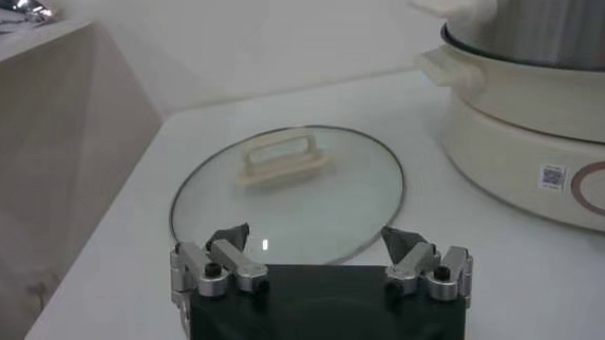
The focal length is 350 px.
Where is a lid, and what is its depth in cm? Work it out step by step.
Pixel: (308, 183)
Opposite edges: (176, 194), (403, 194)
Span in the image = 403 − 176 = 227 px
Actual span ≈ 28.0 cm
Distance = focal length × actual span / span in the image = 350 × 28.0 / 227 = 43.2 cm
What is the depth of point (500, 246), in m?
0.305
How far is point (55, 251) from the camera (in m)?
0.873
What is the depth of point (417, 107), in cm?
54.1
